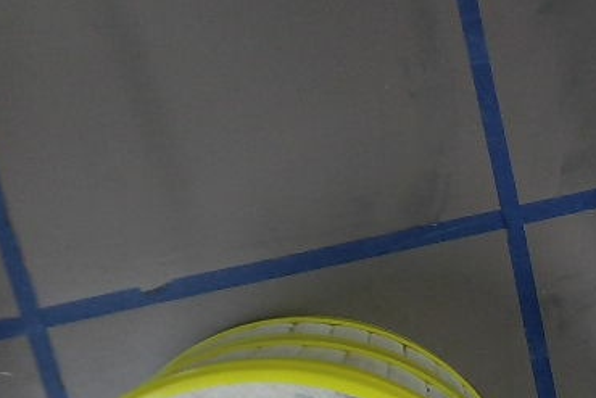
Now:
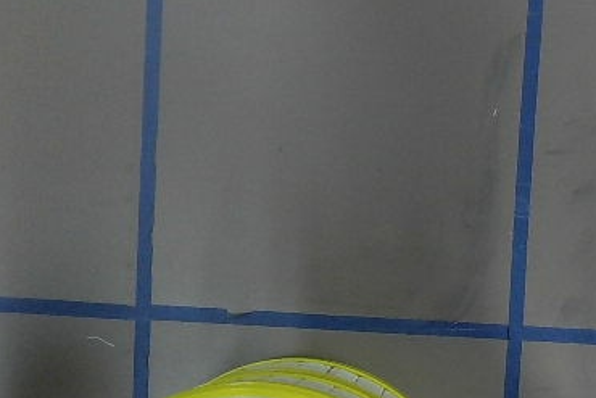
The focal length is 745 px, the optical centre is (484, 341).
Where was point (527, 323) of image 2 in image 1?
[524, 200]
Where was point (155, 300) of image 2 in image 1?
[43, 301]
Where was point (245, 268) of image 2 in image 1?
[145, 228]
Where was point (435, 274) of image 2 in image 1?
[391, 170]
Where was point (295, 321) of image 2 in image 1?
[231, 279]
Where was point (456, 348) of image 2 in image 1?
[444, 257]
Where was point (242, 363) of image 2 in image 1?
[180, 351]
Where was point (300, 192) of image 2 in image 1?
[184, 109]
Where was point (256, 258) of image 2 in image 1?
[155, 212]
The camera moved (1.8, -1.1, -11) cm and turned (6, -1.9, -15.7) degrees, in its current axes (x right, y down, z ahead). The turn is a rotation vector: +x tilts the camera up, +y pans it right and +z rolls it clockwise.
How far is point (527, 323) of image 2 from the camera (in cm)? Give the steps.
In image 1: (524, 200)
Lens distortion: small
Corrected for the turn = (524, 200) rotated by (-6, 1.9, 15.7) degrees = (574, 297)
Parallax in x = 574 - 527 = 47 px
Pixels from centre = 574 - 484 = 90 px
Depth = (focal length * move right - pixels from centre * move ahead) / parallax = (745 * 1.8 - 90 * (-11)) / 47 = (1341 - (-990)) / 47 = 2331 / 47 = 49.6 cm
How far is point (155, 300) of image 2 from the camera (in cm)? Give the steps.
In image 1: (43, 301)
Lens distortion: small
Corrected for the turn = (43, 301) rotated by (-6, 1.9, 15.7) degrees = (95, 267)
Parallax in x = 95 - 155 = -60 px
Pixels from centre = 95 - 484 = -389 px
Depth = (focal length * move right - pixels from centre * move ahead) / parallax = (745 * 1.8 - (-389) * (-11)) / (-60) = (1341 - 4279) / (-60) = -2938 / (-60) = 49.0 cm
